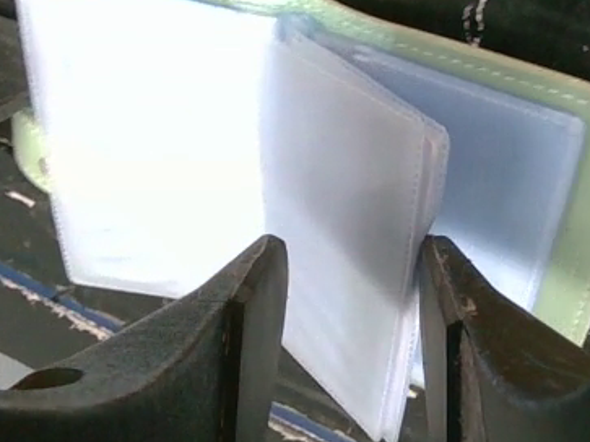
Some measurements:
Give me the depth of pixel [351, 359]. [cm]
Maybe 18.3 cm.

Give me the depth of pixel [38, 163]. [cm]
It's 23.2 cm away.

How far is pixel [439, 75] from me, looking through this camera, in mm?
About 151 mm.

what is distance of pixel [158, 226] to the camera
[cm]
I'd estimate 20.5 cm.

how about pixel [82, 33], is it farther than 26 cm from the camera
no

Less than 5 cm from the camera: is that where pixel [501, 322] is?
no

